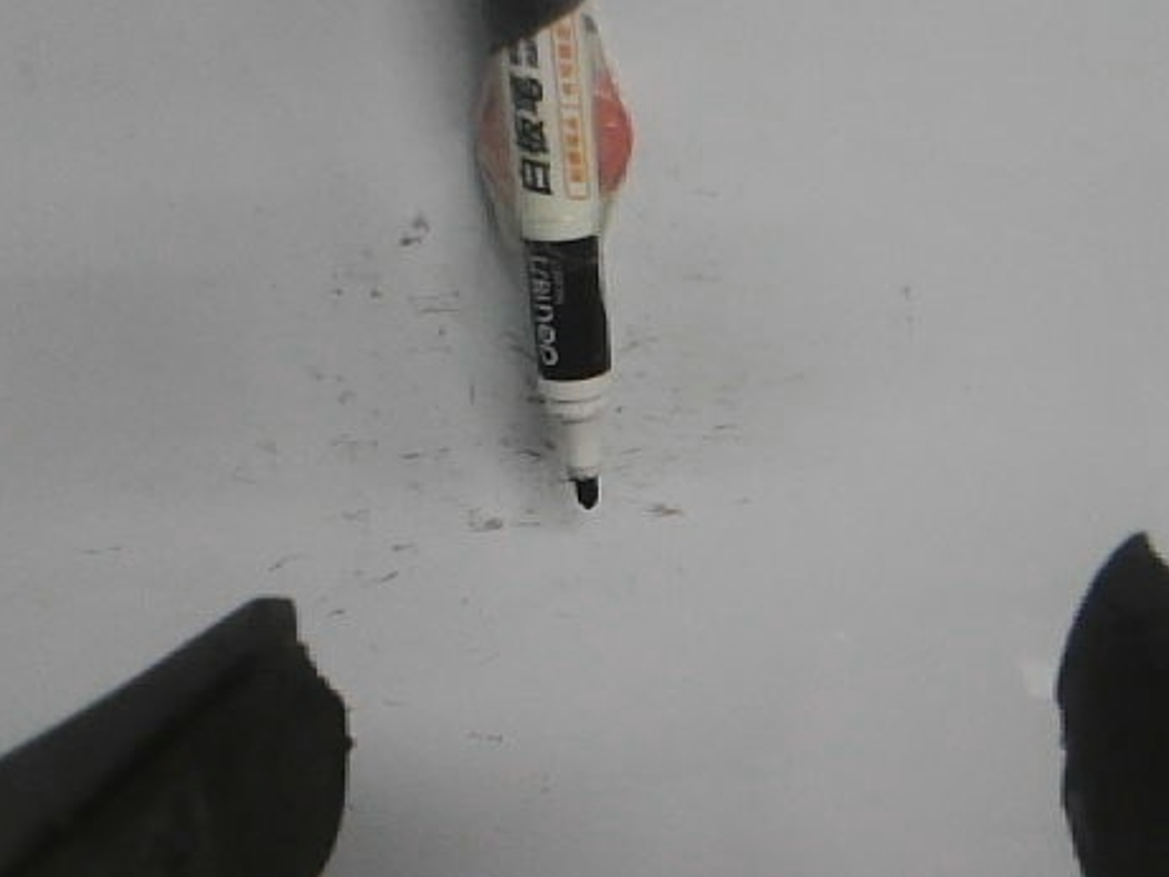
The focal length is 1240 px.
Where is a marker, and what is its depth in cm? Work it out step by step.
Location: (554, 122)
Endpoints: (487, 182), (619, 184)
Span in pixels = sqrt((619 - 487)^2 + (184 - 182)^2) = 132 px
Physical span: about 2.5 cm
Distance = focal length * physical span / span in pixels = 1240 * 2.5 / 132 = 23.5 cm
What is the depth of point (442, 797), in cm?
30.5
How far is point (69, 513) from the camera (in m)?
0.271
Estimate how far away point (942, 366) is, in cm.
26.5
